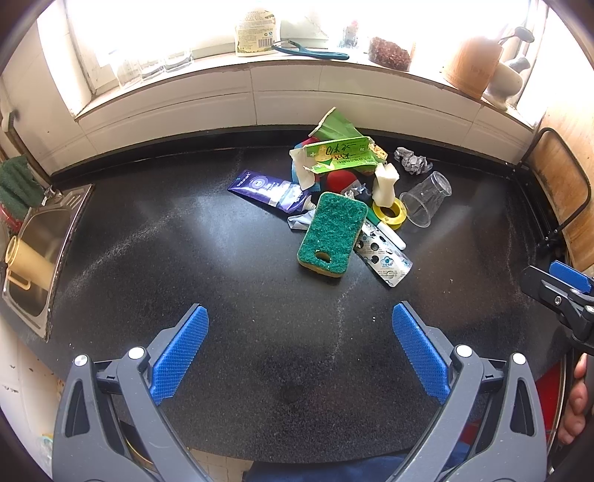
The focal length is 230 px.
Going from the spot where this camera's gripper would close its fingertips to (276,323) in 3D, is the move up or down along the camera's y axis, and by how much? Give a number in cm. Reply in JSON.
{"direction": "down", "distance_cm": 6.6}

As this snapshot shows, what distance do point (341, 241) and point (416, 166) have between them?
0.23m

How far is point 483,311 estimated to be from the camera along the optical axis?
0.26m

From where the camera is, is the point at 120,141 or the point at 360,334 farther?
the point at 120,141

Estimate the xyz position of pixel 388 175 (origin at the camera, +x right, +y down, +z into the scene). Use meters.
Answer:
(0.124, -0.089, 0.288)

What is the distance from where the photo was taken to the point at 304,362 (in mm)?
243

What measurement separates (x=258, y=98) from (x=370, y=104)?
0.655 feet

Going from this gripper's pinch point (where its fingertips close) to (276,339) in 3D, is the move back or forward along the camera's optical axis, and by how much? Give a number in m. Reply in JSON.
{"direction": "forward", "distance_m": 0.126}

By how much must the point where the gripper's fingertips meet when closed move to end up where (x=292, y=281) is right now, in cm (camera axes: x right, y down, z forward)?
(-0.7, 1.8, 16.1)

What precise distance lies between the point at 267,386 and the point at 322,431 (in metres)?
0.09

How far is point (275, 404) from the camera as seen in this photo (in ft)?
0.71

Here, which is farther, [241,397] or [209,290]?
[209,290]

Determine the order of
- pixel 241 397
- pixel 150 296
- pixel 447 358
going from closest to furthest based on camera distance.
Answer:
1. pixel 447 358
2. pixel 241 397
3. pixel 150 296

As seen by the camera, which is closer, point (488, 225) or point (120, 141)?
point (488, 225)

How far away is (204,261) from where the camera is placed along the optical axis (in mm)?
303

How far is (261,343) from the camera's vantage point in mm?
254

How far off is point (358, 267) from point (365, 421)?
207 mm

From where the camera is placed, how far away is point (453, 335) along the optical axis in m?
0.25

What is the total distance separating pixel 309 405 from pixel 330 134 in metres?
0.38

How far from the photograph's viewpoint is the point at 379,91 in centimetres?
31.5

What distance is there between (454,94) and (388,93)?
14.1cm

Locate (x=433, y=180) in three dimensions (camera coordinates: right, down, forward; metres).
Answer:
(0.194, -0.087, 0.279)

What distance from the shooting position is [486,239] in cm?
32.5

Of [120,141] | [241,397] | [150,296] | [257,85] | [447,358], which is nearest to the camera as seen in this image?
[447,358]

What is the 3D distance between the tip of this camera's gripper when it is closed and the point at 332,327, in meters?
0.16

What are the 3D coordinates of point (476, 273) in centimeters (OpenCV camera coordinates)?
(29.9, 5.4, 29.4)

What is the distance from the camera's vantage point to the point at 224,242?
0.32 m
